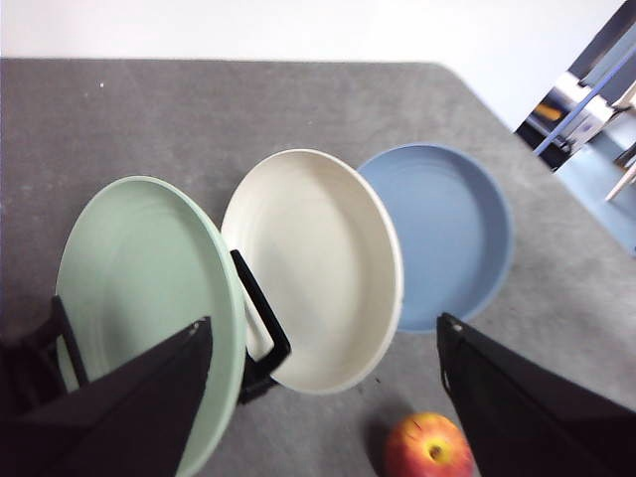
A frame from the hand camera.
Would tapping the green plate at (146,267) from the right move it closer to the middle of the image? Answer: no
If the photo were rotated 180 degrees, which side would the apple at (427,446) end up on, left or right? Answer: left
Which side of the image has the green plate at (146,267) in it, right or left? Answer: left
